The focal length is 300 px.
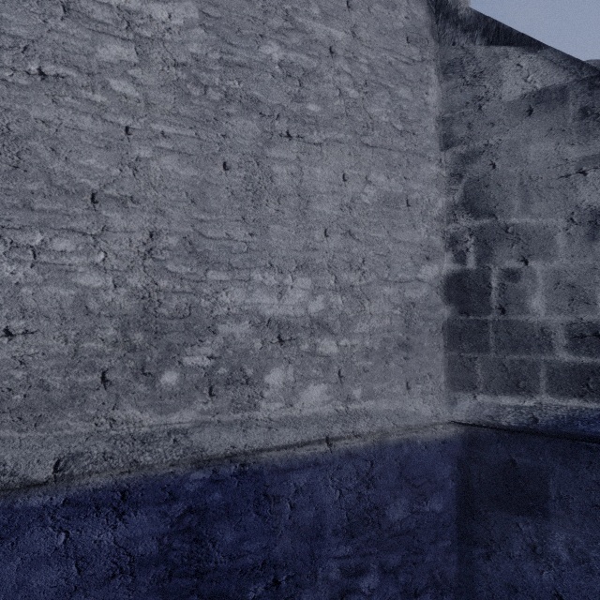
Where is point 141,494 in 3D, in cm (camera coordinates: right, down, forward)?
(-92, 112, 173)

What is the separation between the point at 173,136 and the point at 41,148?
2.57ft

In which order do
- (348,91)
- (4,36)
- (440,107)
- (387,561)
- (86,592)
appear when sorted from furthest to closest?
(440,107) → (348,91) → (387,561) → (4,36) → (86,592)

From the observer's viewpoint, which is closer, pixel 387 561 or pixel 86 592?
pixel 86 592

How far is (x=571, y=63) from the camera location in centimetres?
250

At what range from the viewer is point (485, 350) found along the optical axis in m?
2.62

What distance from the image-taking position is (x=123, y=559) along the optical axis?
5.52 feet

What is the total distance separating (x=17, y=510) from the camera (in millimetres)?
1545

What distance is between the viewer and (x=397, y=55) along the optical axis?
9.29ft

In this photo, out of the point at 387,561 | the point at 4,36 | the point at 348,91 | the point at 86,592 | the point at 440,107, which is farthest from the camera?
the point at 440,107

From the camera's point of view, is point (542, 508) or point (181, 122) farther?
point (542, 508)

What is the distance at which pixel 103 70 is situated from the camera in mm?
2000

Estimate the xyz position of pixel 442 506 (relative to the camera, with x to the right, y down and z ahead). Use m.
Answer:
(1.16, 1.67, 2.43)

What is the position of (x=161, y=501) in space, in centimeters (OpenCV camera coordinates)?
(-81, 118, 176)

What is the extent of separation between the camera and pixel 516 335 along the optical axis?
2.54 metres

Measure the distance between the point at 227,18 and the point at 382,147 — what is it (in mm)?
1570

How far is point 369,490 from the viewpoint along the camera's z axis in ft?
7.22

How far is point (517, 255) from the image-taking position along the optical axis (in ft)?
8.46

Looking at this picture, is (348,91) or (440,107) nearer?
(348,91)

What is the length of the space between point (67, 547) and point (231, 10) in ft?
12.2

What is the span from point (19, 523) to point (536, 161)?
433 cm

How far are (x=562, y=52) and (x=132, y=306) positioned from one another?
3.96 meters

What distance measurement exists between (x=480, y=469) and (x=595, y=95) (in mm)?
3191
